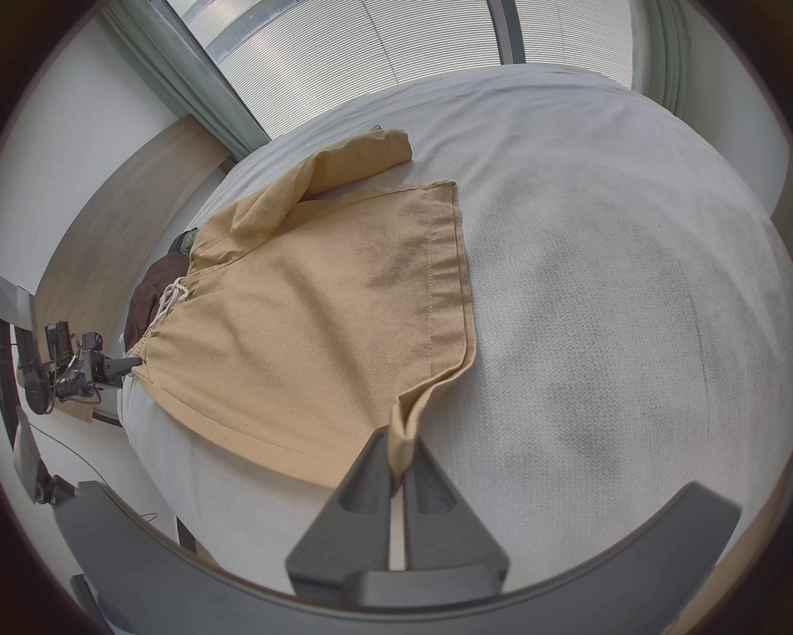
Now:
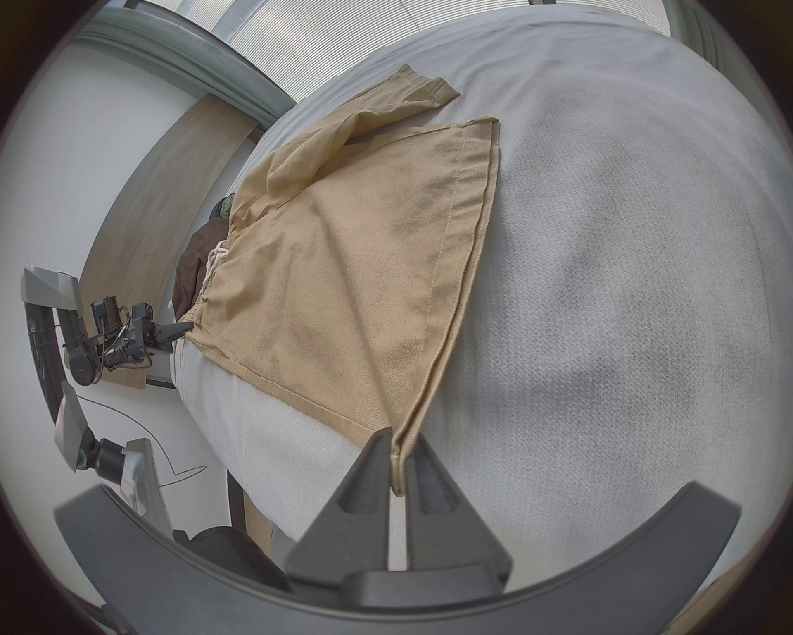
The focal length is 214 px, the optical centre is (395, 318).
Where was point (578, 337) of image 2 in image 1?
[506, 429]
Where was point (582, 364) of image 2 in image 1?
[509, 451]
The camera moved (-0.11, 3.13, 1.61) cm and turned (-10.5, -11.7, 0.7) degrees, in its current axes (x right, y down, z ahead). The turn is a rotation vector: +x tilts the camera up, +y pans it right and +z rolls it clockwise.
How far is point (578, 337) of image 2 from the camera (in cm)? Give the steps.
Match in image 1: (506, 429)
Lens distortion: too large to triangulate
Depth by eye: about 7.4 cm
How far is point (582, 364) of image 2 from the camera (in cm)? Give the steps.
Match in image 1: (509, 451)
Lens distortion: too large to triangulate
Depth by eye: about 7.1 cm
